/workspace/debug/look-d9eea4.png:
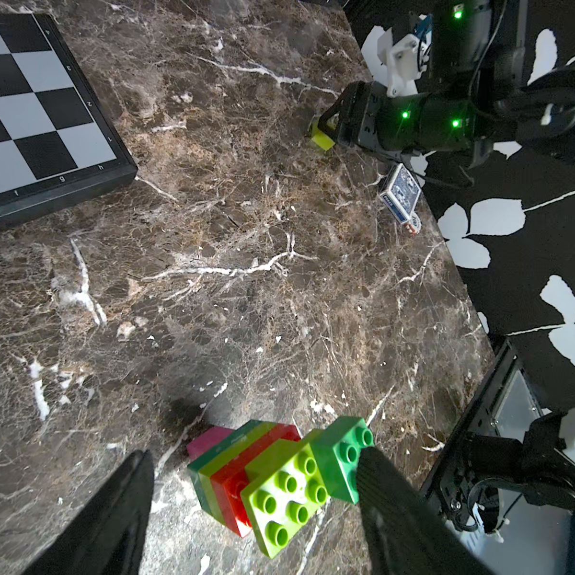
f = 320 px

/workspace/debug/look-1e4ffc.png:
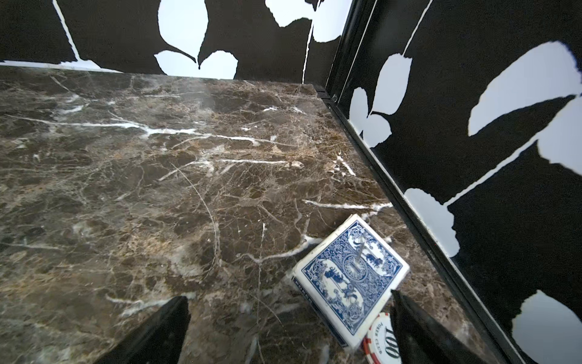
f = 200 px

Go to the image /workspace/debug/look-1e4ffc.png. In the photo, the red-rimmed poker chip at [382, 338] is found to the right of the gripper.
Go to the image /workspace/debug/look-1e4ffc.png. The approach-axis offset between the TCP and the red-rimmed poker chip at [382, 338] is 3 centimetres.
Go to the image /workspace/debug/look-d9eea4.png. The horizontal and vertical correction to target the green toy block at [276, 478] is 1 centimetre right and 8 centimetres down.
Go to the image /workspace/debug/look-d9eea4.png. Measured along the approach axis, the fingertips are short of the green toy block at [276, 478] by 5 centimetres.
